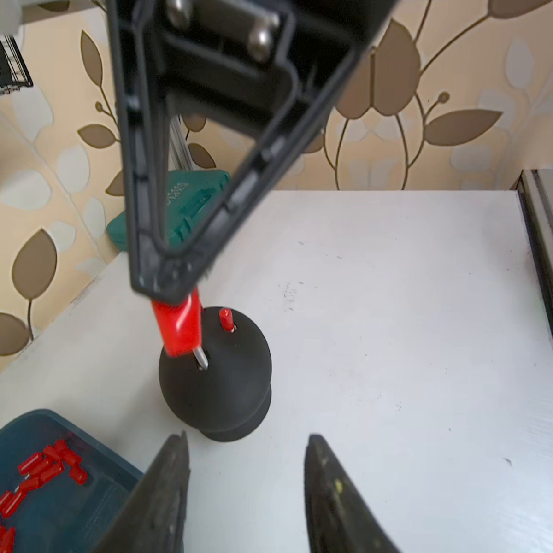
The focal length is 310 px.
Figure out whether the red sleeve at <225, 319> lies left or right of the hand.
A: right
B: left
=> B
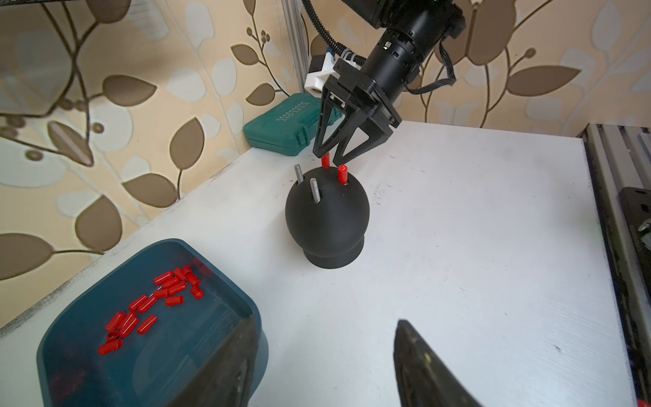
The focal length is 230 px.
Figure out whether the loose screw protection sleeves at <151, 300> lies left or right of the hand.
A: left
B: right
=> A
